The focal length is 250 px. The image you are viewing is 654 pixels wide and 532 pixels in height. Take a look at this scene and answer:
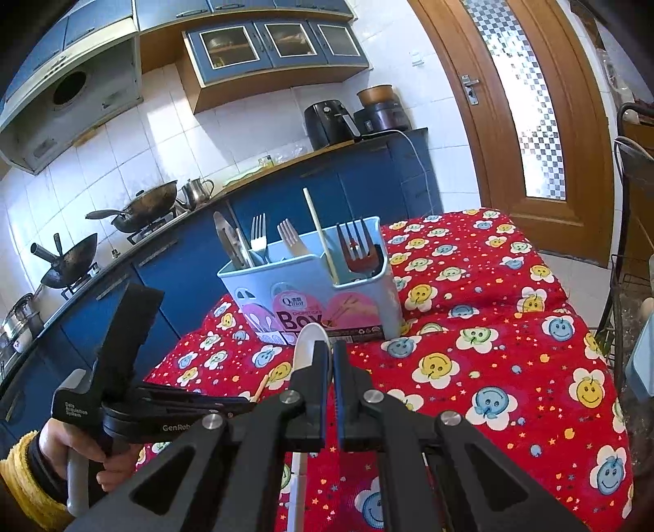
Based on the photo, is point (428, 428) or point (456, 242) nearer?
point (428, 428)

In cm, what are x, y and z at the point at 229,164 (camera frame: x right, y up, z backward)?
(-52.8, 64.1, -115.9)

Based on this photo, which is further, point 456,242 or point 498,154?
point 498,154

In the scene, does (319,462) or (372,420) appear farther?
(319,462)

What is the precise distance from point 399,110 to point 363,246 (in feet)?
4.591

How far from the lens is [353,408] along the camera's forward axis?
0.075 meters

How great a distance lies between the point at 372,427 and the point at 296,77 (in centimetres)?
158.9

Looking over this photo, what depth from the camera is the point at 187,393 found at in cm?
19.5

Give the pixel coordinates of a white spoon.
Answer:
(311, 342)

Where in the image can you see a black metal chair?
(621, 235)

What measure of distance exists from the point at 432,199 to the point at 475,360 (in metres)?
1.470

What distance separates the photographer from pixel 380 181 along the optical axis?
44.36 inches

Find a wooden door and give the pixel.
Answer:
[531, 102]

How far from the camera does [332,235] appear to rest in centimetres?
26.8

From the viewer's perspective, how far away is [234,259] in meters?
0.309

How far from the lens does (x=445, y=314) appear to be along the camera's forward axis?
263mm

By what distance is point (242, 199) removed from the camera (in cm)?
78.1

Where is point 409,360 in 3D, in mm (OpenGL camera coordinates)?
(72, -67, -208)

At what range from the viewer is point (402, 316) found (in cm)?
28.9

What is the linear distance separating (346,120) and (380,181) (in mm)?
374
